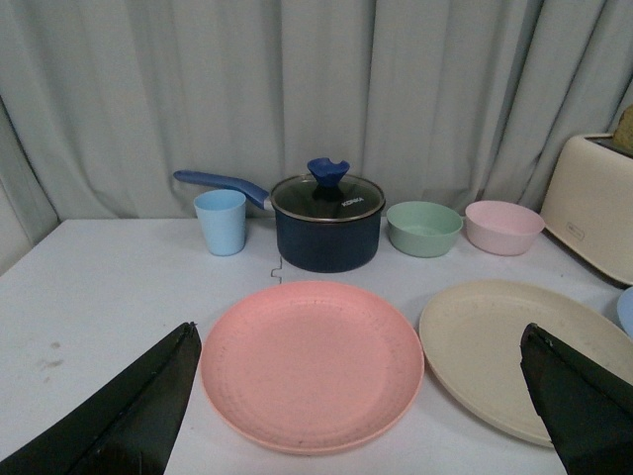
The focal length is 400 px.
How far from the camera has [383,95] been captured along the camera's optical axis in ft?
1.871

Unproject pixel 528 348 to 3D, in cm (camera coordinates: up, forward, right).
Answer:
(-2.6, 9.7, 5.2)

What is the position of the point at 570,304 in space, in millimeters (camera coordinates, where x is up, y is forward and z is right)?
(-74, 471, 306)

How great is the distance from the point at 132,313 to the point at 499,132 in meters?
0.612

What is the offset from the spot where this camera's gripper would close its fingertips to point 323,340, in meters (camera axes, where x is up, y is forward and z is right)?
(-0.090, 0.351, 0.000)

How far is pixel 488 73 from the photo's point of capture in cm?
57.5

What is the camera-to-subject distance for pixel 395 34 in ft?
1.716

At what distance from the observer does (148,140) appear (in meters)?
0.598

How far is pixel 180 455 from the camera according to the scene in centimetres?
34.0

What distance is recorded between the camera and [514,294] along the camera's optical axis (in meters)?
0.498

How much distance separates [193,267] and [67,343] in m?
0.186

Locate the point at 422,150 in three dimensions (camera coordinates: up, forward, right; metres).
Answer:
(0.147, 0.631, 0.170)

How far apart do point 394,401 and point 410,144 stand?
400mm

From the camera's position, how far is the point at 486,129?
2.015ft

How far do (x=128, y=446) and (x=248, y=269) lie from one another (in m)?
0.512

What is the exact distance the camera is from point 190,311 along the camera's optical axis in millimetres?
503

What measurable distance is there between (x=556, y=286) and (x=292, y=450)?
1.424 feet

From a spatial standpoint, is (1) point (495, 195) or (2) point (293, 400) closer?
(2) point (293, 400)

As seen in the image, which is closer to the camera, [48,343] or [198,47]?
[48,343]

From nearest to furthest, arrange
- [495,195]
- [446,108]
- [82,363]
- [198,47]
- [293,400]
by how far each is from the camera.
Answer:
[293,400] → [82,363] → [198,47] → [446,108] → [495,195]

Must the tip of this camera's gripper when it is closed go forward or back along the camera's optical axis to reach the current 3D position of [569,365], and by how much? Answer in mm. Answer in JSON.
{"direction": "back", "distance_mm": 19}

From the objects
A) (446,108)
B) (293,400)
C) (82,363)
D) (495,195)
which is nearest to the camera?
(293,400)

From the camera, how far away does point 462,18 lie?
1.757 ft

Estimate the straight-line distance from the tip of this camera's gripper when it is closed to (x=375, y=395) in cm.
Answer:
31.8

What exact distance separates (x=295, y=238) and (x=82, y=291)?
29.9 cm

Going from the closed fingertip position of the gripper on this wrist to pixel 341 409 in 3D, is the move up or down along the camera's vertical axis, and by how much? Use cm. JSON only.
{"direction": "down", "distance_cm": 13.7}

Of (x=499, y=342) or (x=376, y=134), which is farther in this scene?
(x=376, y=134)
